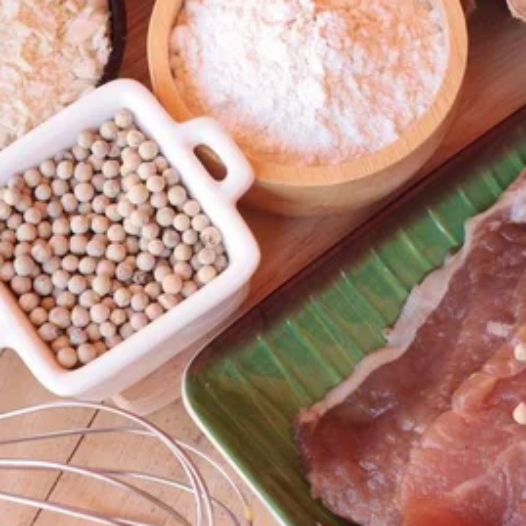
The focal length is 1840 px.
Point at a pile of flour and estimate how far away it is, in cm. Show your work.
Position in the image: (309, 47)
Edges: (171, 49), (446, 47)
Span in the image = sqrt((446 - 171)**2 + (49 - 47)**2) = 275 px
Actual span ~ 6.7 cm
Depth = focal length * actual span / span in the image = 1840 * 6.7 / 275 = 44.8 cm
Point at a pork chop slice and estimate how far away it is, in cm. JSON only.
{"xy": [493, 276], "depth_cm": 45.7}
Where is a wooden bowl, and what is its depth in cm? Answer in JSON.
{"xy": [350, 173], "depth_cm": 43.8}
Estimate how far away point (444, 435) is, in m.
0.435
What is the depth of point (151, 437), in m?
0.468
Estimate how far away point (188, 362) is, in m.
0.458
